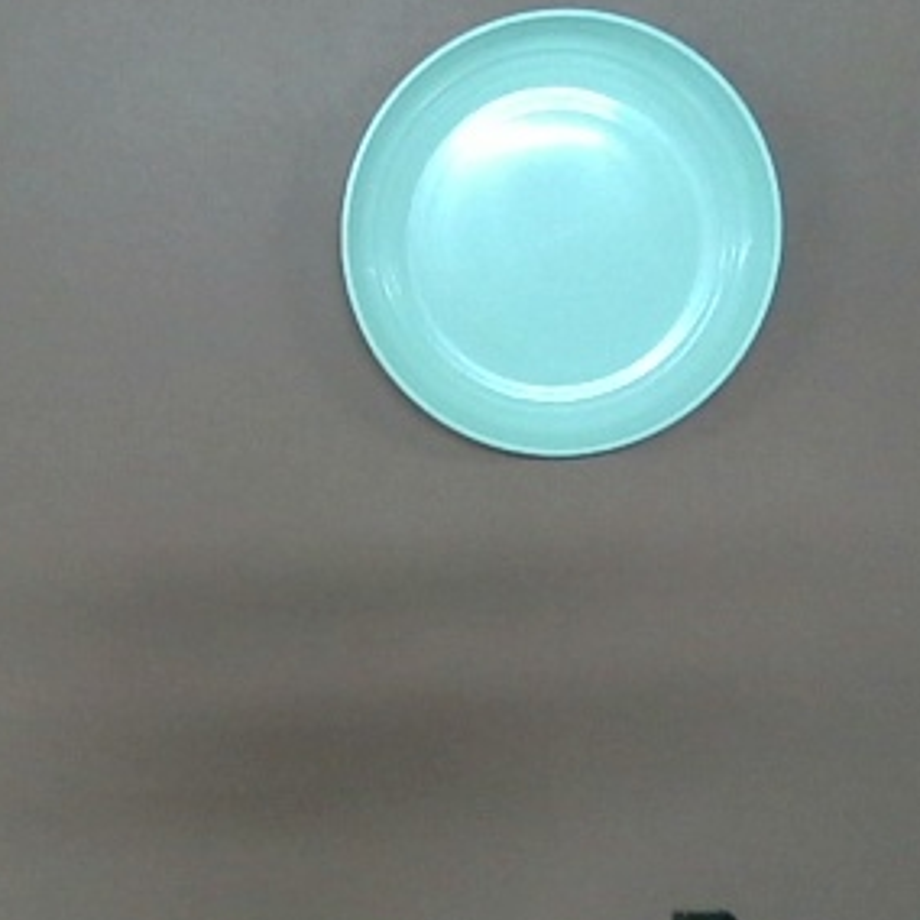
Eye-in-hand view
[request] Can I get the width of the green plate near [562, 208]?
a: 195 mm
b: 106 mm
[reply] a
